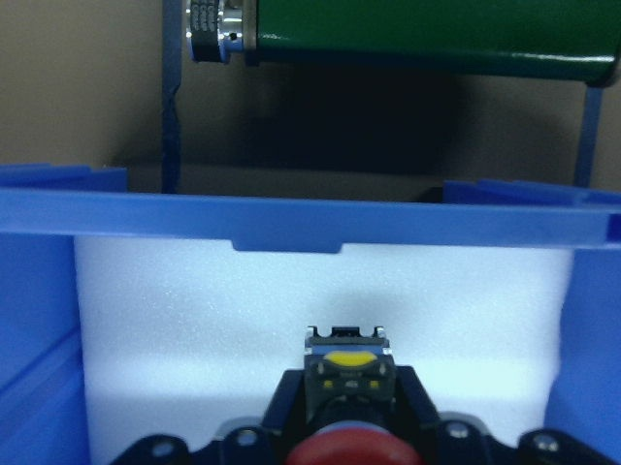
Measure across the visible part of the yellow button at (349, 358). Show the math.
Physical size ≈ 1.7 cm
Edges: (325, 358), (375, 358)
Apparent size = 375 - 325 = 50 px
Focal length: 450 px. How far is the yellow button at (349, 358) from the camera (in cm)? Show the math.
Depth = focal length × physical size / apparent size = 450 × 1.7 / 50 = 15.3 cm
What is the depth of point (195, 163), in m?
0.253
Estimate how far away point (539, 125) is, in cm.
25.9
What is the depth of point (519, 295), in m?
0.247
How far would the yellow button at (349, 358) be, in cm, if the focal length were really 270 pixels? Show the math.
Depth = focal length × physical size / apparent size = 270 × 1.7 / 50 = 9.2 cm
